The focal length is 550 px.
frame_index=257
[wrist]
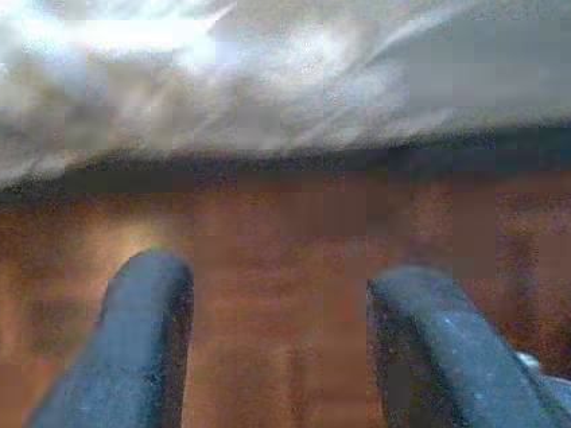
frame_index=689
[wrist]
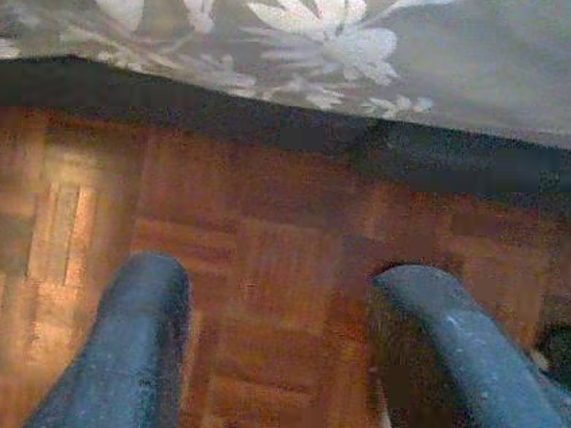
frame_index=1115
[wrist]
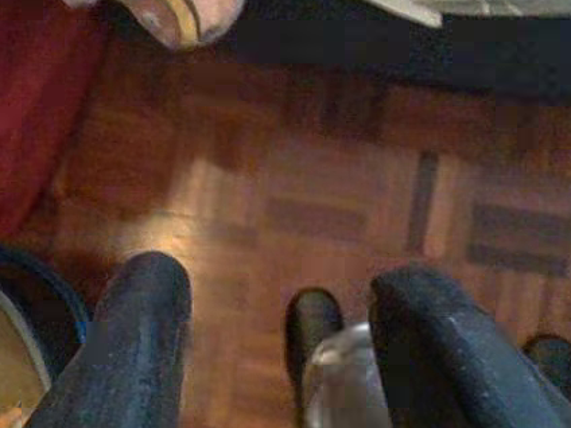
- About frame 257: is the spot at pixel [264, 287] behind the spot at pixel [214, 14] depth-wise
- Yes.
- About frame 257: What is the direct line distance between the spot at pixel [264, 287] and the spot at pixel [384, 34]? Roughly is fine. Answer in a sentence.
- They're about 42 centimeters apart.
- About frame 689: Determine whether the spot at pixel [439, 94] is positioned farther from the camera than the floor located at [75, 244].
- No.
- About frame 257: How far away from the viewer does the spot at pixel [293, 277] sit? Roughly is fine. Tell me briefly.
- Depth: 68 centimeters.
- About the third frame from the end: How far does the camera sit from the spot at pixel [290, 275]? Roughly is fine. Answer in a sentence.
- It's about 68 centimeters away.
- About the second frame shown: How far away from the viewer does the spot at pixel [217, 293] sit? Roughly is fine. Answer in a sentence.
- I'd say 70 centimeters.
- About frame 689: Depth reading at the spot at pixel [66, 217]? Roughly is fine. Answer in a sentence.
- It's roughly 70 centimeters from the lens.
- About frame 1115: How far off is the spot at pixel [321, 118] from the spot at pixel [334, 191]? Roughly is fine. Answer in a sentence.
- I get 9 centimeters.
